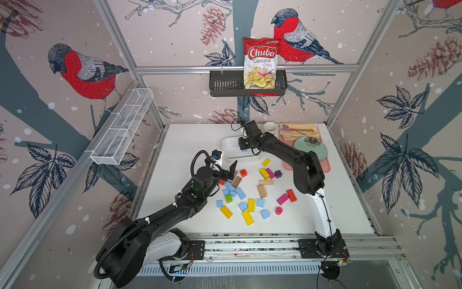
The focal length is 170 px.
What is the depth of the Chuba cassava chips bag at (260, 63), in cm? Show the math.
True size ≈ 16.6 cm
Endpoints: (243, 63), (277, 63)
Size in pixels = 277 - 243 = 34 px
Distance = focal length × true size / size in pixels = 170 × 16.6 / 34 = 83.0 cm
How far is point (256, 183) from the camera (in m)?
0.950
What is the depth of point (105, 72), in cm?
76.8
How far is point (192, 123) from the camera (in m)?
1.249
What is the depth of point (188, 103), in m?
1.147
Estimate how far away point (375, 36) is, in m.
0.812
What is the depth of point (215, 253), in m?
0.739
